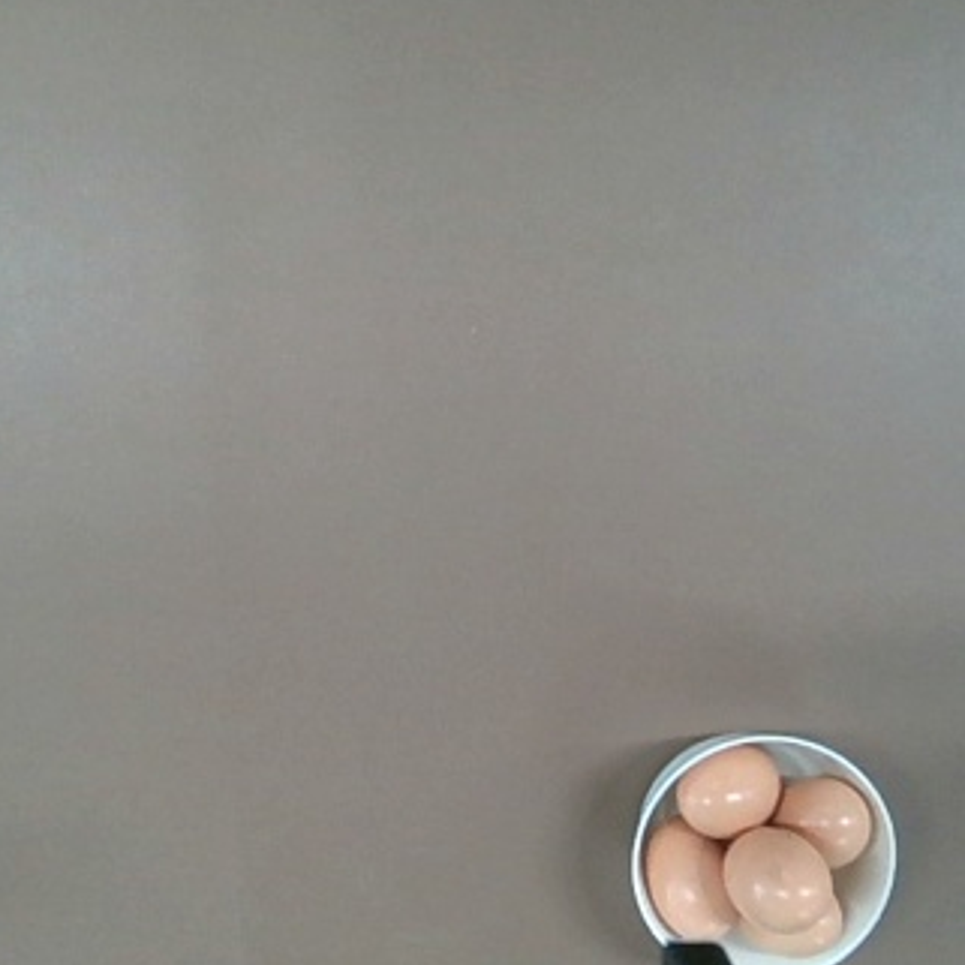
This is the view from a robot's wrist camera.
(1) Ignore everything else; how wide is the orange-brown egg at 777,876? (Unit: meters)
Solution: 0.048
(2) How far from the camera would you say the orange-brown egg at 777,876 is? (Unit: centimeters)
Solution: 49.9
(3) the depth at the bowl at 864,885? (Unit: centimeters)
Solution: 51.8
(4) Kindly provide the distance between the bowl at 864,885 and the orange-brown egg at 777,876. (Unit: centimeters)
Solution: 5.0
